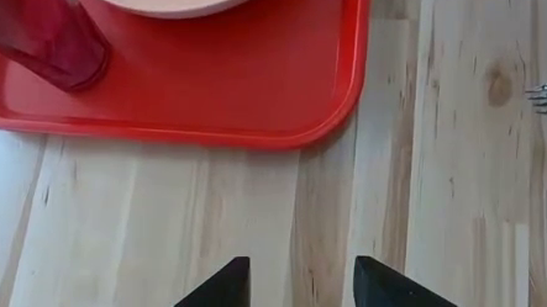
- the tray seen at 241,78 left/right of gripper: Left
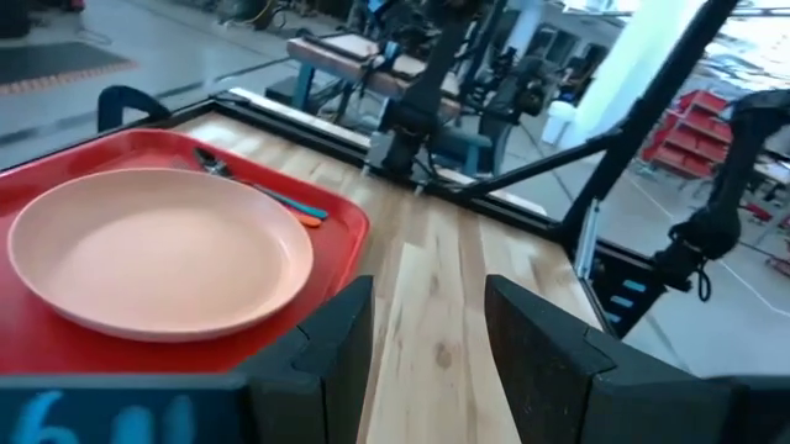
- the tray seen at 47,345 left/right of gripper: Left
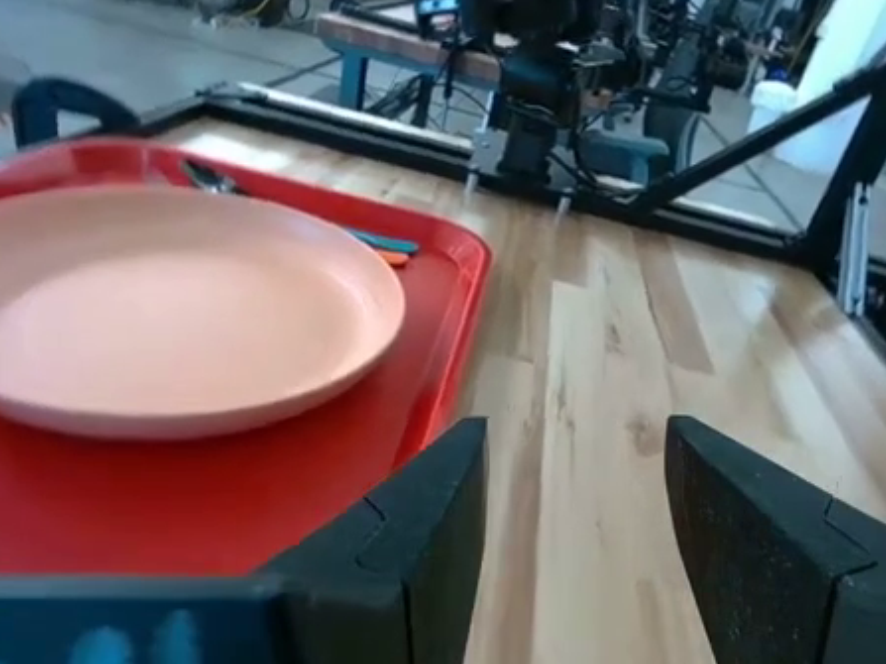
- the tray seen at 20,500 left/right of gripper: Left
